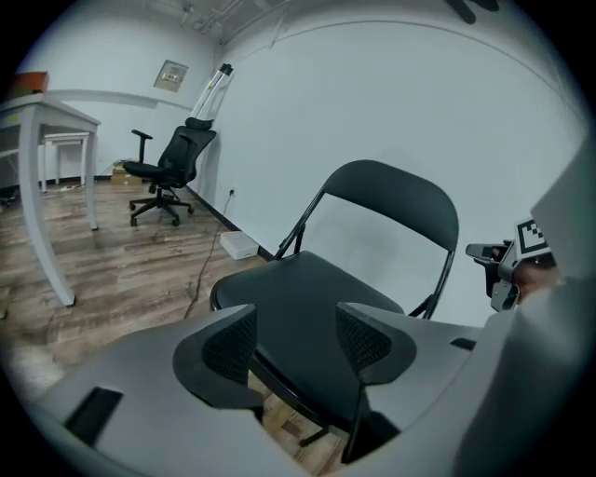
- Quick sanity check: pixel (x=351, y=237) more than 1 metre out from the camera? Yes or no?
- no
